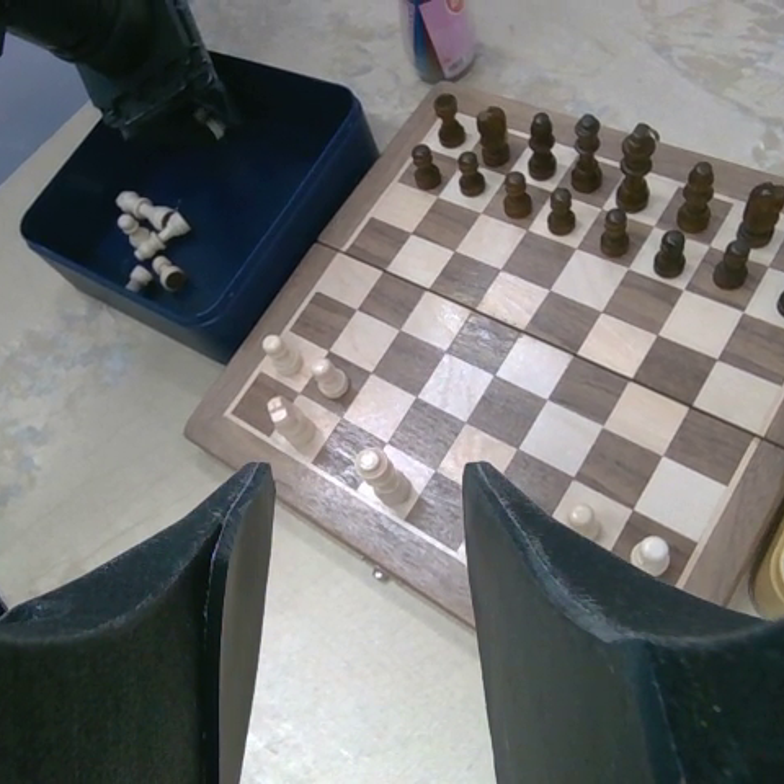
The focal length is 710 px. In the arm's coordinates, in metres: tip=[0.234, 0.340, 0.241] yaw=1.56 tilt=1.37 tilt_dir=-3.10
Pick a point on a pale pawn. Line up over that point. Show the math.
Pale pawn: at (657, 547)
Going straight down, the gripper lands at: (500, 638)
Gap right in the image ~ 0.074 m
Gap up in the image ~ 0.026 m
Image right, in the arm's axes = (cos(yaw), sin(yaw)) = (cos(1.56), sin(1.56)) = (0.011, 1.000)
Image up, in the arm's axes = (-sin(yaw), cos(yaw)) = (-1.000, 0.011)
Move = gap right * image right + gap up * image up = 0.074 * (0.011, 1.000) + 0.026 * (-1.000, 0.011) = (-0.025, 0.074) m
New position = tip + move = (0.234, 0.340) + (-0.025, 0.074) = (0.209, 0.414) m
Distance to move = sqrt((-0.025)**2 + 0.074**2) = 0.078 m
Lined up already (within 0.02 m)? 0.078 >= 0.02, so no
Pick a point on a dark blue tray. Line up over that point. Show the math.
Dark blue tray: at (257, 187)
Going straight down, the gripper lands at: (500, 638)
Gap right in the image ~ -0.145 m
Gap up in the image ~ 0.311 m
Image right, in the arm's axes = (cos(yaw), sin(yaw)) = (cos(1.56), sin(1.56)) = (0.011, 1.000)
Image up, in the arm's axes = (-sin(yaw), cos(yaw)) = (-1.000, 0.011)
Move = gap right * image right + gap up * image up = -0.145 * (0.011, 1.000) + 0.311 * (-1.000, 0.011) = (-0.313, -0.142) m
New position = tip + move = (0.234, 0.340) + (-0.313, -0.142) = (-0.079, 0.198) m
Distance to move = sqrt((-0.313)**2 + (-0.142)**2) = 0.344 m
Lined up already (within 0.02 m)? 0.344 >= 0.02, so no
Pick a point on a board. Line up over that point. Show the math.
Board: at (632, 384)
Going straight down, the gripper lands at: (500, 638)
Gap right in the image ~ 0.078 m
Gap up in the image ~ 0.113 m
Image right, in the arm's axes = (cos(yaw), sin(yaw)) = (cos(1.56), sin(1.56)) = (0.011, 1.000)
Image up, in the arm's axes = (-sin(yaw), cos(yaw)) = (-1.000, 0.011)
Move = gap right * image right + gap up * image up = 0.078 * (0.011, 1.000) + 0.113 * (-1.000, 0.011) = (-0.112, 0.079) m
New position = tip + move = (0.234, 0.340) + (-0.112, 0.079) = (0.122, 0.419) m
Distance to move = sqrt((-0.112)**2 + 0.079**2) = 0.137 m
Lined up already (within 0.02 m)? 0.137 >= 0.02, so no
